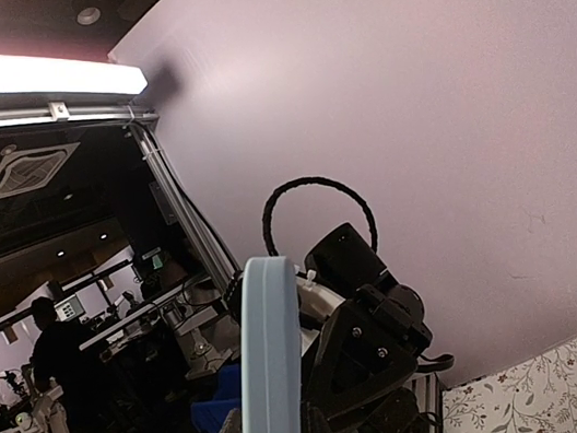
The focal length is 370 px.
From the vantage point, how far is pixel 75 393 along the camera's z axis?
7.937 ft

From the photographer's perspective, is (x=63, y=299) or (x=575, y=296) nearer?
(x=575, y=296)

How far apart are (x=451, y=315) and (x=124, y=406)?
3.137 meters

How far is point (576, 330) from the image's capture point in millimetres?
539

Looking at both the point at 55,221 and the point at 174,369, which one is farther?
the point at 55,221

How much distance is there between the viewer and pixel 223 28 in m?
0.640

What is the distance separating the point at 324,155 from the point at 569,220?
0.452 metres

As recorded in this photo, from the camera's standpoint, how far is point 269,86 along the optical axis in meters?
0.640

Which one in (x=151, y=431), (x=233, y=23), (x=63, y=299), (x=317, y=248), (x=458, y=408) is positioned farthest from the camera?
(x=63, y=299)

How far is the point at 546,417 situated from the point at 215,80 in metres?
0.787

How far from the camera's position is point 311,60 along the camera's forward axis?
60.5 cm

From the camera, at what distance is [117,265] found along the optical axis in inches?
148.89

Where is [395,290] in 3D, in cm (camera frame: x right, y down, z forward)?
(9.9, 6.7, 33.1)

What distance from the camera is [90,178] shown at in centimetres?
436.4

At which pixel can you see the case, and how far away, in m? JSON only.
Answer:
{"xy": [271, 377], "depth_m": 0.071}

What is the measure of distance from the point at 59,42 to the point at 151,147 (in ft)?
7.799

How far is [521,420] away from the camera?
0.408m

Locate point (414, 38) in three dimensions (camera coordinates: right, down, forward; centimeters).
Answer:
(20.9, -29.1, 54.2)
